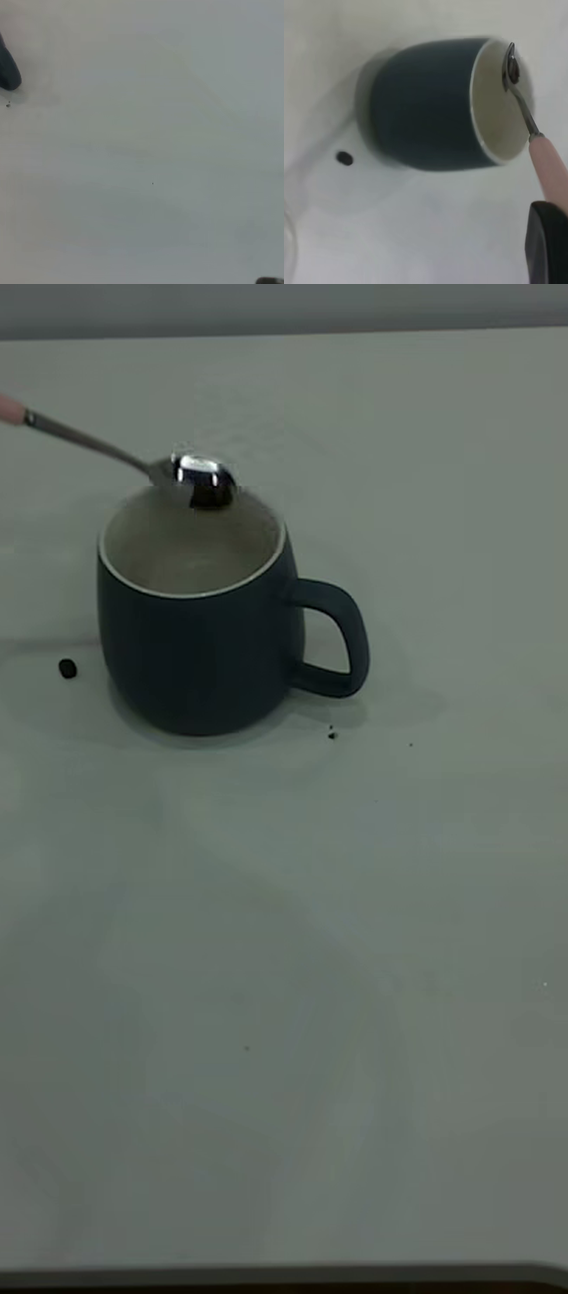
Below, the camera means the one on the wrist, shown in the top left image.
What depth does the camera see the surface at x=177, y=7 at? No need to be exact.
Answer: 68 centimeters from the camera.
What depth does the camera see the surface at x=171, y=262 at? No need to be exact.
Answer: 49 centimeters from the camera.
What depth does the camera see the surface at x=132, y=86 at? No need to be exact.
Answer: 61 centimeters from the camera.
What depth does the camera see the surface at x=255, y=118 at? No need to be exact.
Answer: 58 centimeters from the camera.
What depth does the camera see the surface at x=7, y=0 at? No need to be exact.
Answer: 69 centimeters from the camera.
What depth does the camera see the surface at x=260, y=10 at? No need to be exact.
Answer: 68 centimeters from the camera.
